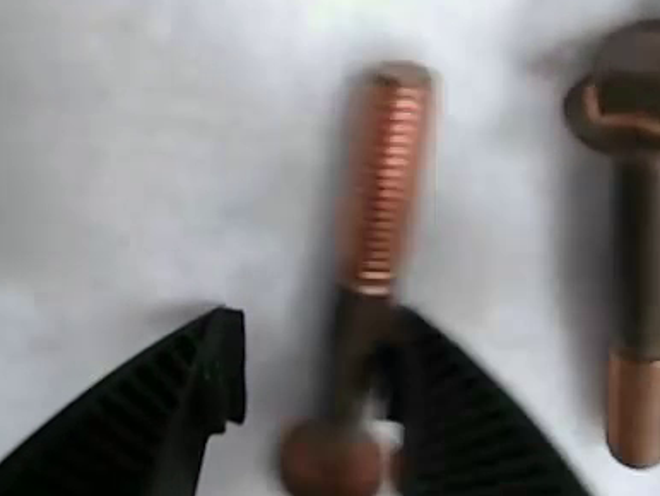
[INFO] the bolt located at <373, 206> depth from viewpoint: 105 mm.
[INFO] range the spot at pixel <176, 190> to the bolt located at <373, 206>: 27 mm.
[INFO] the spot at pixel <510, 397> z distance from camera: 110 mm.
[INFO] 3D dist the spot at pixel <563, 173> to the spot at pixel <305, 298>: 41 mm.
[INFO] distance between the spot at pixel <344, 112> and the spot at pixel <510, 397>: 46 mm.
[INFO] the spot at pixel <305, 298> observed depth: 117 mm.
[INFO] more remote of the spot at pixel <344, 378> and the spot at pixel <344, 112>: The spot at pixel <344, 378>.
